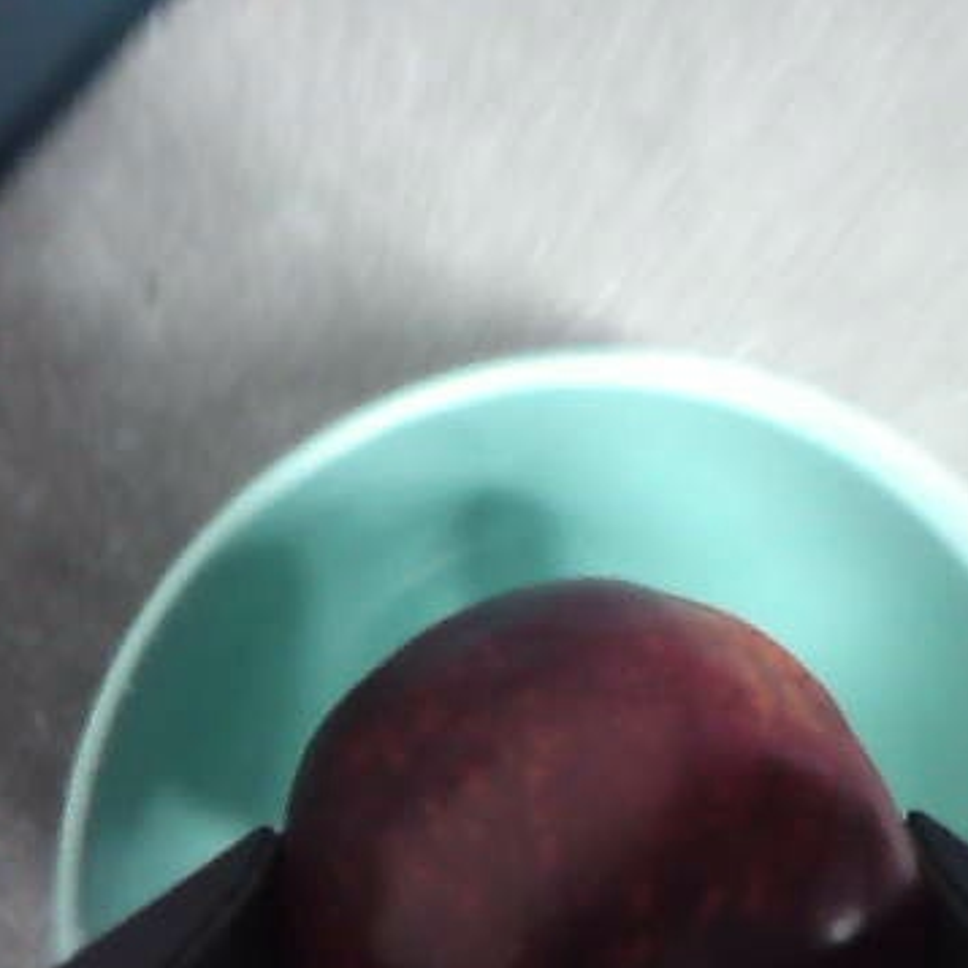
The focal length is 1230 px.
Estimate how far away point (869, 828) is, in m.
0.106
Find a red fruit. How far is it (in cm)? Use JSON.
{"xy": [606, 890], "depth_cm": 9.6}
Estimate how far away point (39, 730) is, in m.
0.184
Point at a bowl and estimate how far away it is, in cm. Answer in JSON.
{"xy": [719, 484], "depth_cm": 17.4}
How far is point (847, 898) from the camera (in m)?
0.101
